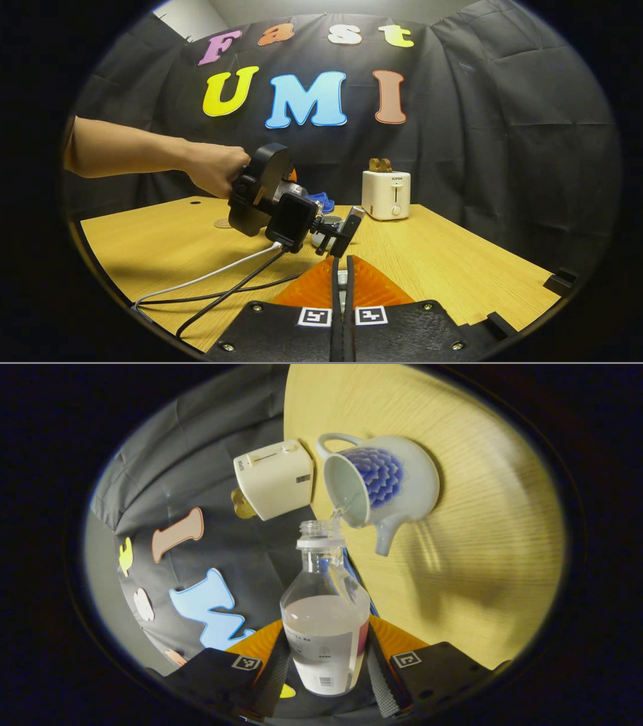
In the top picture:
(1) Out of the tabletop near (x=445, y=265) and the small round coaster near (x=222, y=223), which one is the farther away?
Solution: The small round coaster
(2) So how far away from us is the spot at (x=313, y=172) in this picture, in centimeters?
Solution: Approx. 79.1 centimeters
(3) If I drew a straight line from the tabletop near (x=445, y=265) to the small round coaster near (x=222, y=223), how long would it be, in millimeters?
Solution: Approx. 575 millimeters
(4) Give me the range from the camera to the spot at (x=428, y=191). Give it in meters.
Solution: Approx. 0.730 meters
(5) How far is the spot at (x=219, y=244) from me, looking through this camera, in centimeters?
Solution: Approx. 36.2 centimeters
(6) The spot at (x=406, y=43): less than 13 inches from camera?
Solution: No
